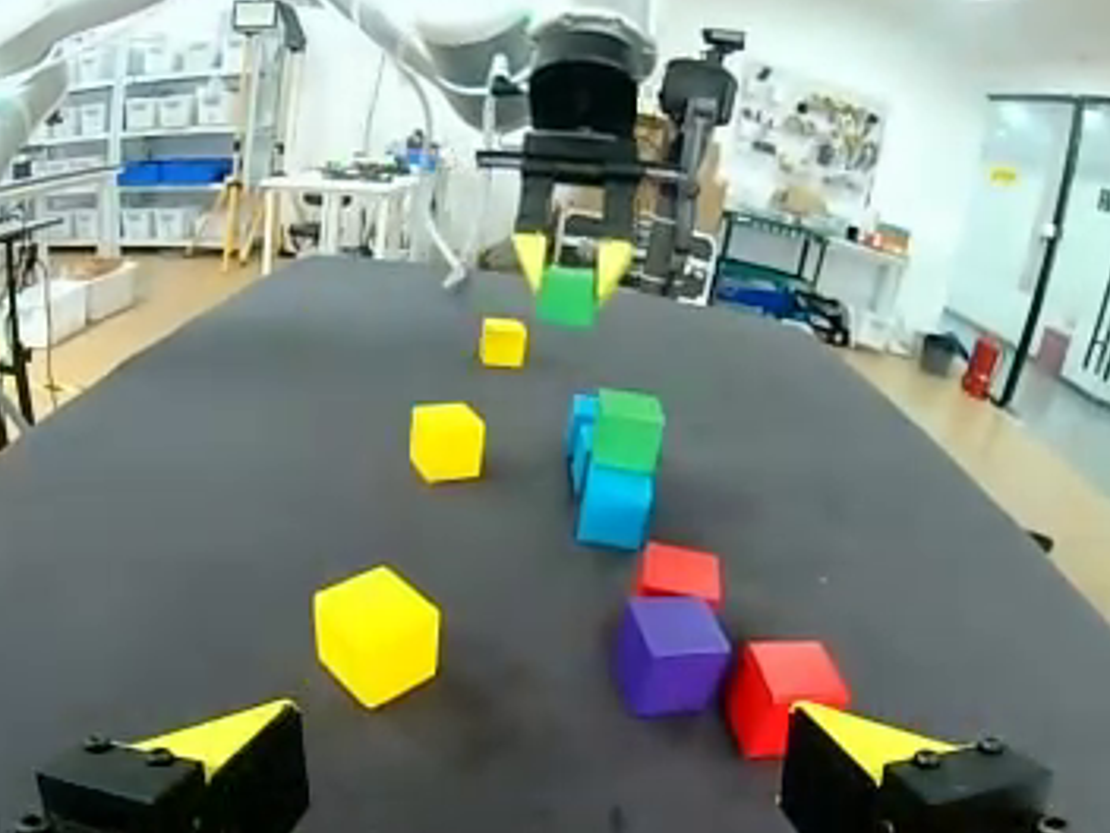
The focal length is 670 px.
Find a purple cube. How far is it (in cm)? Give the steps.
Pixel: (670, 635)
Opposite edges: (673, 597), (673, 711)
Size in pixels = 711 - 597 = 114 px
Actual size: about 4.0 cm
Distance from the camera = focal length * actual size / size in pixels = 670 * 4.0 / 114 = 23.5 cm
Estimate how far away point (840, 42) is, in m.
3.789
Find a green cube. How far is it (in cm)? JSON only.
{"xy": [629, 430], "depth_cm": 30.8}
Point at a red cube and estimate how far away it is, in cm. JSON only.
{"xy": [777, 676], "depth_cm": 20.6}
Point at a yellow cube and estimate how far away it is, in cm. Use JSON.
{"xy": [376, 626], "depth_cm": 19.7}
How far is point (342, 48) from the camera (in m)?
3.703
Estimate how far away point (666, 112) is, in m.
2.522
